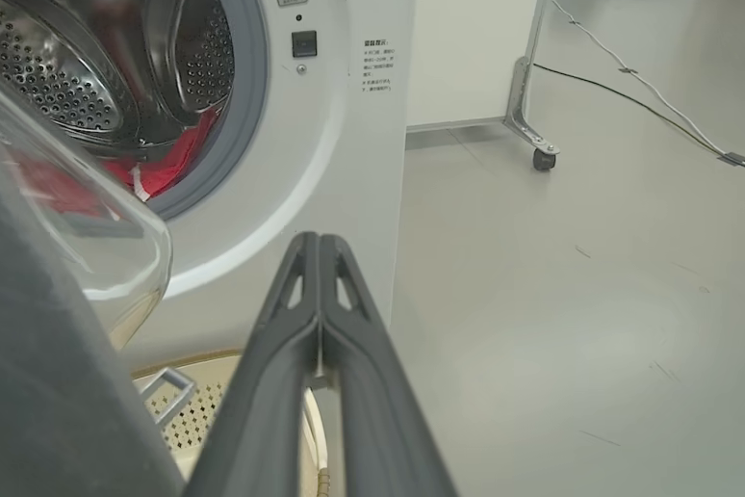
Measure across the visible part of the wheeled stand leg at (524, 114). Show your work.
Physical span ≈ 24.1 cm
Opposite edges: (513, 79), (542, 170)
Apparent span = √((542 − 513)² + (170 − 79)²) = 96 px
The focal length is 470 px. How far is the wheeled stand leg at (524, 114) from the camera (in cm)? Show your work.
Distance = focal length × physical span ÷ apparent span = 470 × 24.1 ÷ 96 = 118.0 cm
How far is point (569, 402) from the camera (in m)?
0.615
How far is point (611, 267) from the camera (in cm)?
83.8
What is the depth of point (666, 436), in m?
0.570
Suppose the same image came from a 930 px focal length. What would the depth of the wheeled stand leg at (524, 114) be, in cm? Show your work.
Distance = focal length × physical span ÷ apparent span = 930 × 24.1 ÷ 96 = 233.5 cm
